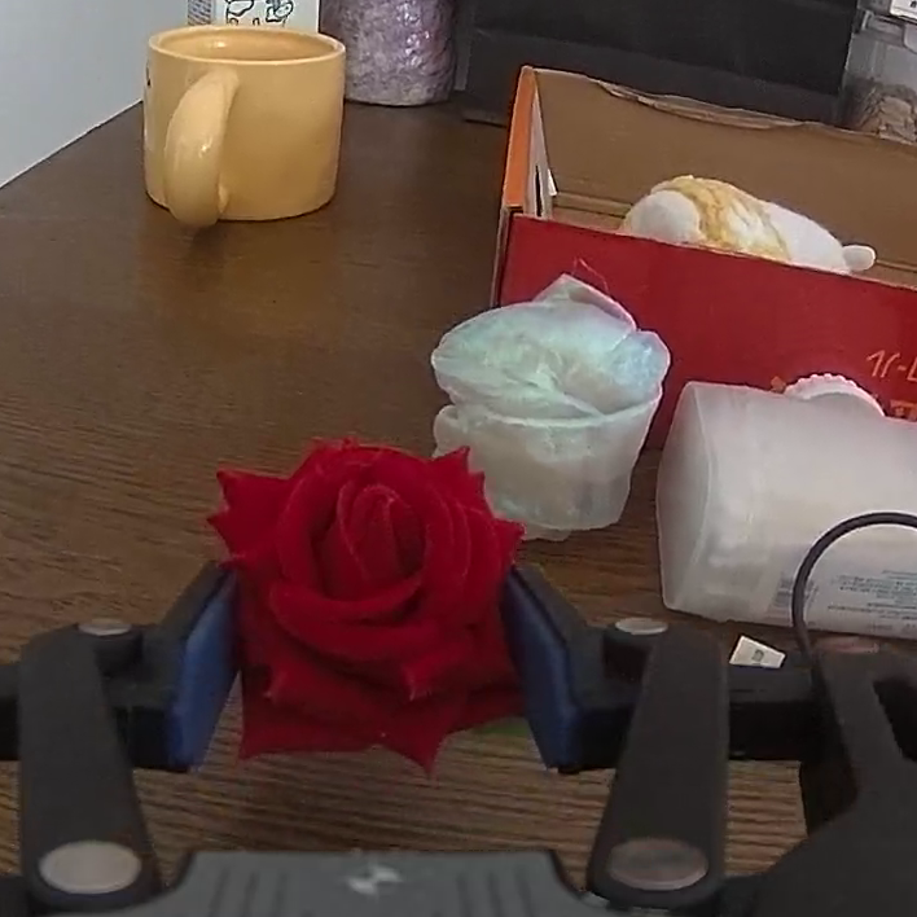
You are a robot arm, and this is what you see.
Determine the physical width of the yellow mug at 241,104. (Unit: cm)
That'd be about 9.1 cm.
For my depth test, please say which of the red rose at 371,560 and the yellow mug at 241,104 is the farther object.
The yellow mug is farther.
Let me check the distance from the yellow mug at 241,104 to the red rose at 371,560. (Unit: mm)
Estimated: 315 mm.
